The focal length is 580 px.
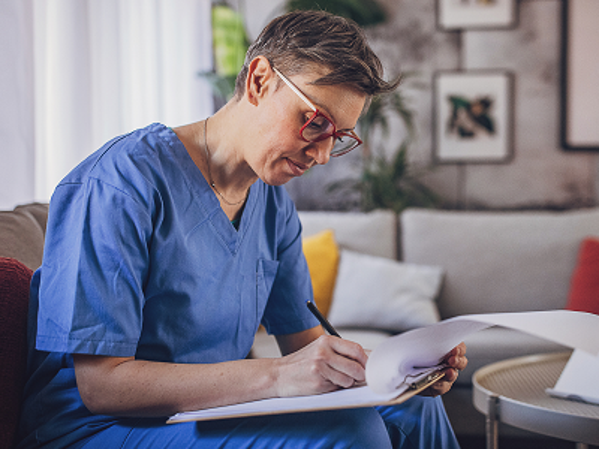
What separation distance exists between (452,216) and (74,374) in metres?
2.04

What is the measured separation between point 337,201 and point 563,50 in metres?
1.37

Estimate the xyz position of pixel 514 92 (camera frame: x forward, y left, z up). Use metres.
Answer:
(3.07, -1.11, 0.68)

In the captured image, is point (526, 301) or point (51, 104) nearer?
point (51, 104)

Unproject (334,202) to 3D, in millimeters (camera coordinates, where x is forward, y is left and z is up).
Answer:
(3221, -191, 119)

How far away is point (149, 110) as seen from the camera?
2435mm

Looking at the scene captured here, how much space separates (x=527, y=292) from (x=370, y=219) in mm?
710

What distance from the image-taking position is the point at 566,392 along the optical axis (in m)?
1.28

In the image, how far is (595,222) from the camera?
255cm

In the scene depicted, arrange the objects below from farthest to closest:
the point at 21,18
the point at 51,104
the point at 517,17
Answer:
1. the point at 517,17
2. the point at 51,104
3. the point at 21,18

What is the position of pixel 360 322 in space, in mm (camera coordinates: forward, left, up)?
(2260, -232, -377)

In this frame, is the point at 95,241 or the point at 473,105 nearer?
the point at 95,241

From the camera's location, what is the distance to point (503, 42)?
3.06 meters

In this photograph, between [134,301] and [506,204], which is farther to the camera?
[506,204]

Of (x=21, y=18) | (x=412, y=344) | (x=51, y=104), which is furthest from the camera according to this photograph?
(x=51, y=104)

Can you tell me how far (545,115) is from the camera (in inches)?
121

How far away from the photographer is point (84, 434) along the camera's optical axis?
0.80 m

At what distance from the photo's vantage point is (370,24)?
3.09 meters

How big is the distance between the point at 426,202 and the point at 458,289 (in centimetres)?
70

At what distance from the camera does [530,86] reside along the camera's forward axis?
121 inches

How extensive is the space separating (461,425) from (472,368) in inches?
7.9

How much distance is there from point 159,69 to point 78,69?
28.4 inches

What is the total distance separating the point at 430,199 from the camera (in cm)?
306
